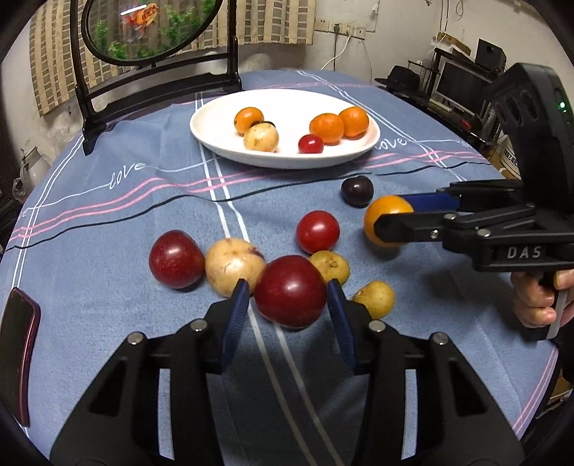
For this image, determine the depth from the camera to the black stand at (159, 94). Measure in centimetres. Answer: 34.2cm from the camera.
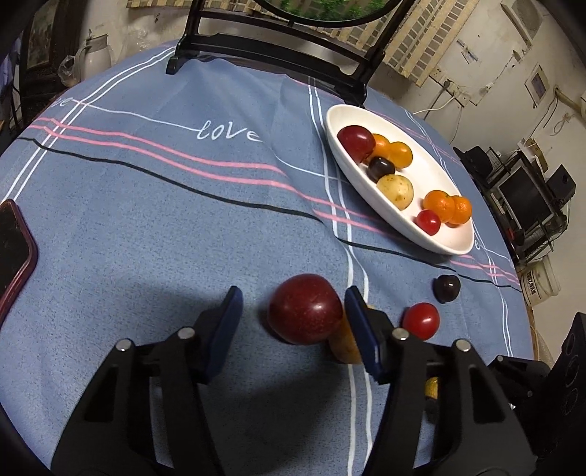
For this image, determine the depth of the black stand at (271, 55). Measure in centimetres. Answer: 31.3cm from the camera.
